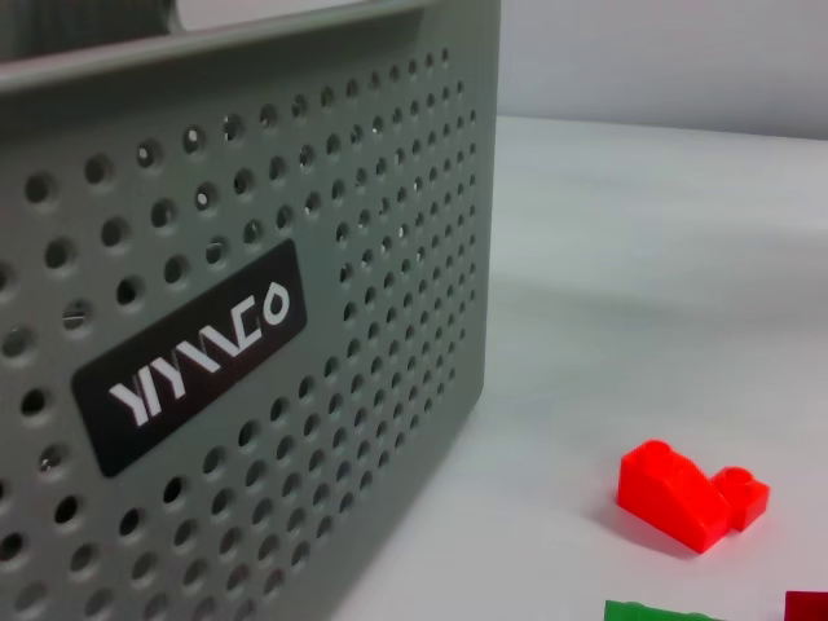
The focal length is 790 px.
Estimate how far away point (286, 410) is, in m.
0.176
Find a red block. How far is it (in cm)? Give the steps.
Location: (663, 488)
Edge pixels: (656, 527), (693, 464)
Apparent size = √((693 − 656)² + (527 − 464)²) = 73 px
Physical size ≈ 2.3 cm
Distance from the camera = focal length × physical size ÷ apparent size = 790 × 2.3 ÷ 73 = 24.9 cm
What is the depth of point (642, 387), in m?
0.328
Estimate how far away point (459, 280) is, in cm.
26.0
